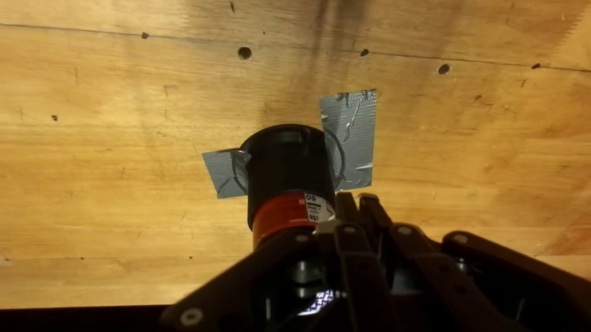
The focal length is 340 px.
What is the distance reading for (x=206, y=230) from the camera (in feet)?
1.376

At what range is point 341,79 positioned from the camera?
0.278 meters

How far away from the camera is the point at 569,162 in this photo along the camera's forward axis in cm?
38.0

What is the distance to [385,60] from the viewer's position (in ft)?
0.883

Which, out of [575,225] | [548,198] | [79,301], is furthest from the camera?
[79,301]

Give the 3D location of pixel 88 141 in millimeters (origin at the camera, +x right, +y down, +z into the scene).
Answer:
(-186, -24, 304)

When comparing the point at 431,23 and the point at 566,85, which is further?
the point at 566,85

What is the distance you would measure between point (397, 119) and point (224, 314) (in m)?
0.269

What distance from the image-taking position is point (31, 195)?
13.77 inches

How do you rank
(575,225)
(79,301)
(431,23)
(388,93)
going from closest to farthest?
(431,23) < (388,93) < (575,225) < (79,301)

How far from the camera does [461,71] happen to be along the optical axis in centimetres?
28.3

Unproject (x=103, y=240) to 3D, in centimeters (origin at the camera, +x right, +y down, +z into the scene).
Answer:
(-23.7, 8.8, 41.6)

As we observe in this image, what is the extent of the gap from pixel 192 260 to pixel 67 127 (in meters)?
0.246

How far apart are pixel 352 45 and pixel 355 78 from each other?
29 mm

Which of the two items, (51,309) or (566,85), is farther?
(51,309)

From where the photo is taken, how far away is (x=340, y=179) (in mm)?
365

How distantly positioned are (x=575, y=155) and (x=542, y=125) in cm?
7.7

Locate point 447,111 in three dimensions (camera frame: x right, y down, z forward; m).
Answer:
(0.139, -0.052, 0.313)

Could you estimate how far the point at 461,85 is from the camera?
0.293m

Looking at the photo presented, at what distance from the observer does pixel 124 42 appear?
0.242m

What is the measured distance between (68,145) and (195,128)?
116 mm

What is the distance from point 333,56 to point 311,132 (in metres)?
0.075
